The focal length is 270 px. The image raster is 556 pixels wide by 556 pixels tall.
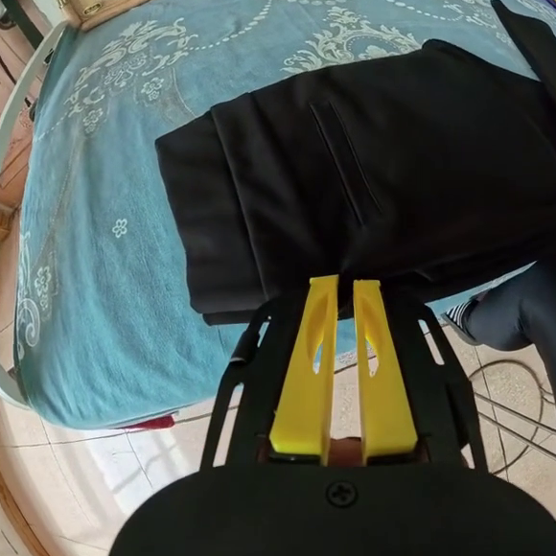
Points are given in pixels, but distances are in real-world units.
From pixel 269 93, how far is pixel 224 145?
0.07m

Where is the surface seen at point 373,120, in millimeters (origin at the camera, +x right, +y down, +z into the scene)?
(71, -131, 192)

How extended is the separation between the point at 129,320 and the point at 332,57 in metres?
0.36

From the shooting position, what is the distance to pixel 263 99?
21.0 cm

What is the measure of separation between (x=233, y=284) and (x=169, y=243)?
0.10 metres

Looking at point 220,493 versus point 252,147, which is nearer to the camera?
point 220,493

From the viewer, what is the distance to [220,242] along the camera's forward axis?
7.48 inches

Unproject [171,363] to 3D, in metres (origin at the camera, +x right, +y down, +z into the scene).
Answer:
(-0.095, 0.071, 0.222)

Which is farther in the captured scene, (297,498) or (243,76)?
(243,76)

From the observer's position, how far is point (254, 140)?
7.62 inches

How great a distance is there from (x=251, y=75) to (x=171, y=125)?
4.25 inches

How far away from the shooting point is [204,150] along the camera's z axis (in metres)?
0.20

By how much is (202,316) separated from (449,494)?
0.632 feet

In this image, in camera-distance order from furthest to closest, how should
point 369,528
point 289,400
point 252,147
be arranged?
1. point 252,147
2. point 289,400
3. point 369,528

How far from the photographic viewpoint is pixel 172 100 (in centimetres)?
28.5

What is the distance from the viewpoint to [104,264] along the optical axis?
25.1 cm

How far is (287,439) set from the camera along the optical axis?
62 millimetres

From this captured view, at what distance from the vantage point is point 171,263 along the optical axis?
237 millimetres

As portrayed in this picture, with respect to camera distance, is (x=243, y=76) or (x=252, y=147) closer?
(x=252, y=147)

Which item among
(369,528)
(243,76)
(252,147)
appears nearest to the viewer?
(369,528)

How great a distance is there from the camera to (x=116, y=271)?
24.6 centimetres

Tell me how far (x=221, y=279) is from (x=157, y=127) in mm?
220

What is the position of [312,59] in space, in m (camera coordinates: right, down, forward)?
(0.026, -0.264, 0.267)
